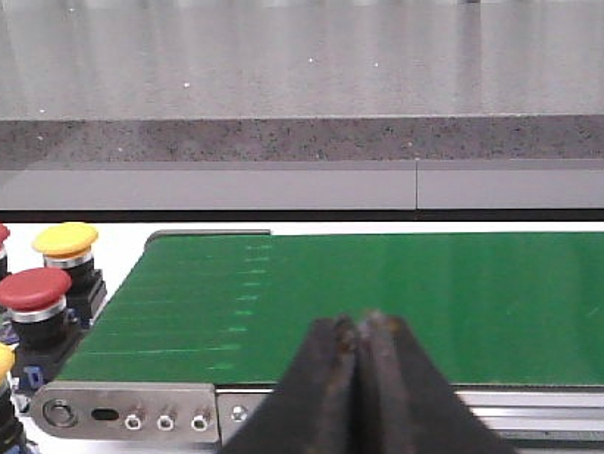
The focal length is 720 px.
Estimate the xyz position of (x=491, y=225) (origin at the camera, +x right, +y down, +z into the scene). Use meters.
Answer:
(0.160, -0.001, 0.600)

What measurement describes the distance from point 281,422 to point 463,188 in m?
0.548

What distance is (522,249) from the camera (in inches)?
16.32

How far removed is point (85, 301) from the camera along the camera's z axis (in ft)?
1.522

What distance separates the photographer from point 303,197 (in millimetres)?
634

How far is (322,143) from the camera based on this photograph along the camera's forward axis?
1.966 feet

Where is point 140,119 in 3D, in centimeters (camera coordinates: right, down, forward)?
(-13.4, -9.0, 61.0)

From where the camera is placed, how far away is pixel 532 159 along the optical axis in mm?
582

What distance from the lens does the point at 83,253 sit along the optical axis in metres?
0.455

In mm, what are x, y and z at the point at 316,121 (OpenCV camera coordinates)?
(12, -87, 589)

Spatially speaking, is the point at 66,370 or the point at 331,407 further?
the point at 66,370

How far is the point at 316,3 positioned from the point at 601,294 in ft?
2.970

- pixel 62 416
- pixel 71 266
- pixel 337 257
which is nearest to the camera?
pixel 62 416

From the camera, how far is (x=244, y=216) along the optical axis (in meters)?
0.651

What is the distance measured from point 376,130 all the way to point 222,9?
0.644 meters

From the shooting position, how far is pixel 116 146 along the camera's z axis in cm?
62.5

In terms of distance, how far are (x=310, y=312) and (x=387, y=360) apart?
27.0cm

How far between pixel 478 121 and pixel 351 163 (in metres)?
0.112

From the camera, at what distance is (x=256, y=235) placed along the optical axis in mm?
455

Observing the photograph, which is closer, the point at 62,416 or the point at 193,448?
the point at 62,416

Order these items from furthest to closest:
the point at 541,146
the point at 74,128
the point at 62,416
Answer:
the point at 74,128 → the point at 541,146 → the point at 62,416

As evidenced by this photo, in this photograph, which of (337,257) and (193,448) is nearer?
(193,448)
